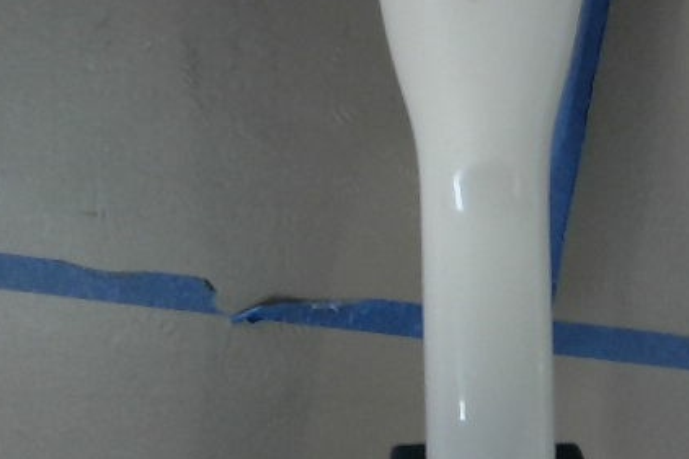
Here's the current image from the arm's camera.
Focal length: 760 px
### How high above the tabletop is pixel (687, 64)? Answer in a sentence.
It's 0.0 centimetres up.

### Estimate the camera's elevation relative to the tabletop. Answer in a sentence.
The camera is at 18.6 centimetres.

